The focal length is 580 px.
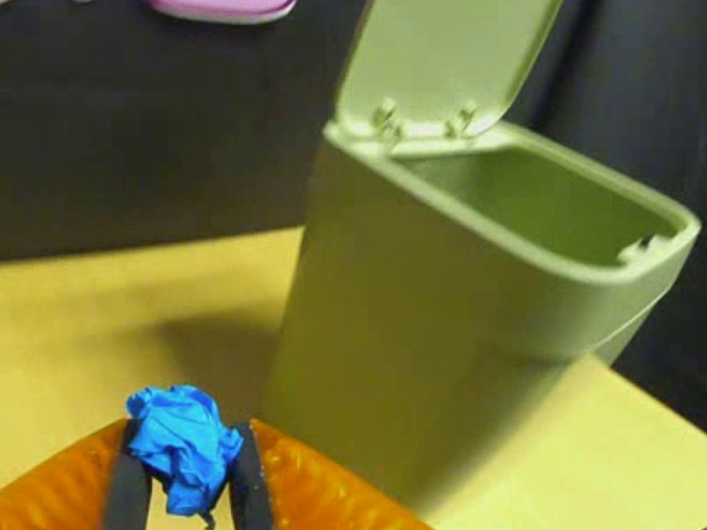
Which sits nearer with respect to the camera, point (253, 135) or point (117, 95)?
point (117, 95)

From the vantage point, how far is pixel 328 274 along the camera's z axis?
1.062 ft

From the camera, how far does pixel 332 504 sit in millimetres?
107

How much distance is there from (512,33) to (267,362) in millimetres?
368

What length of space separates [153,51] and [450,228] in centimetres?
32.1

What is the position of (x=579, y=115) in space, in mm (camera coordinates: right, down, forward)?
(404, -265, 912)

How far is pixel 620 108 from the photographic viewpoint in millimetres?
858

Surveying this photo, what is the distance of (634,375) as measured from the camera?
3.299 feet

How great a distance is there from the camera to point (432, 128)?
0.39m

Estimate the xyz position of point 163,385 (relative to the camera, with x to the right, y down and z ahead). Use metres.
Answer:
(-0.149, 0.117, 0.446)

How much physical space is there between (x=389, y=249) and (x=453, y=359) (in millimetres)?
67

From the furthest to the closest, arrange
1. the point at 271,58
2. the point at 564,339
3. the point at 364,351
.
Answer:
the point at 271,58
the point at 364,351
the point at 564,339

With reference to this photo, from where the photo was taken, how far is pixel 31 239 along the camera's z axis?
0.48 metres

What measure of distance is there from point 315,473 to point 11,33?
398mm

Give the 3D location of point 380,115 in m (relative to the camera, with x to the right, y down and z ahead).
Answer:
(0.019, -0.104, 0.348)

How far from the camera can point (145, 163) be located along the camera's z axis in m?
0.50

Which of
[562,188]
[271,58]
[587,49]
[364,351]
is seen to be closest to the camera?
[364,351]

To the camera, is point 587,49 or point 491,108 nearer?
point 491,108

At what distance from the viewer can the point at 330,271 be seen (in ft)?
1.05

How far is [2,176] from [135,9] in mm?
200

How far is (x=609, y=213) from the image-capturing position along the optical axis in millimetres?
394

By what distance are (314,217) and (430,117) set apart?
12.7 cm

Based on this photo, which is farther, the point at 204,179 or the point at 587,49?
the point at 587,49
